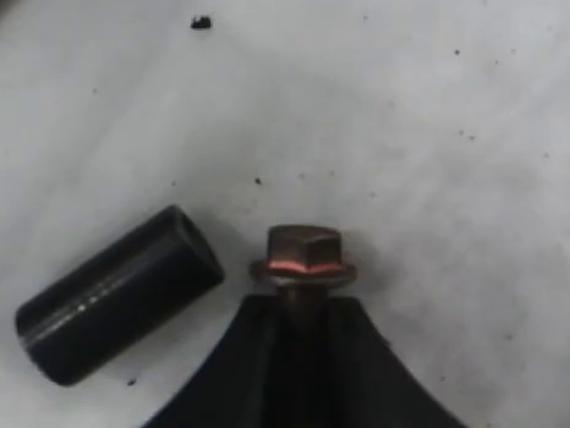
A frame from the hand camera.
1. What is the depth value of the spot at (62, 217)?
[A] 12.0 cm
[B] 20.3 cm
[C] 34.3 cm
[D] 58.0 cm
A
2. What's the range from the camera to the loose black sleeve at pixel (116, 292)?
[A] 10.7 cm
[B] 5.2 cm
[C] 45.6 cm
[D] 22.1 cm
A
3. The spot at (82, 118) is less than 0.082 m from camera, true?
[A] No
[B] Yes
A
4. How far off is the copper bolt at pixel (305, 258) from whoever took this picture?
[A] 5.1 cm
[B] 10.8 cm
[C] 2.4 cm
B
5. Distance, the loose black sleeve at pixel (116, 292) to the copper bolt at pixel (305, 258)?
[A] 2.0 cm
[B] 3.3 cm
B
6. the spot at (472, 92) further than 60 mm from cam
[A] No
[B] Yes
B
